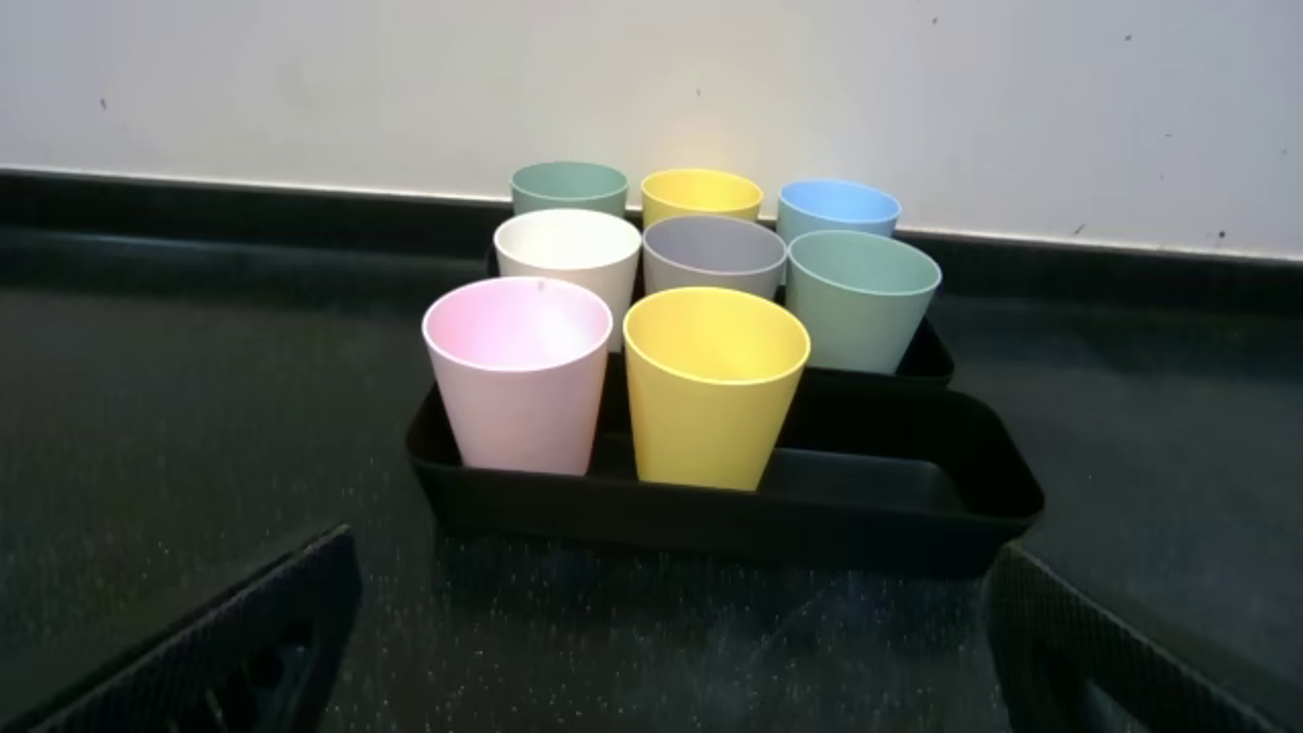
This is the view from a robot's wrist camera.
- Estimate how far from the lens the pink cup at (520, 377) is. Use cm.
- Approximately 24.1 centimeters.
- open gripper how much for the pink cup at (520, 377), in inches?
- Approximately 2.6 inches.
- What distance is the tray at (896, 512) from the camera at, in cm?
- Approximately 25.8 centimeters.
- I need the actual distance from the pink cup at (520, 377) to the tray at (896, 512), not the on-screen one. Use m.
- Approximately 0.155 meters.
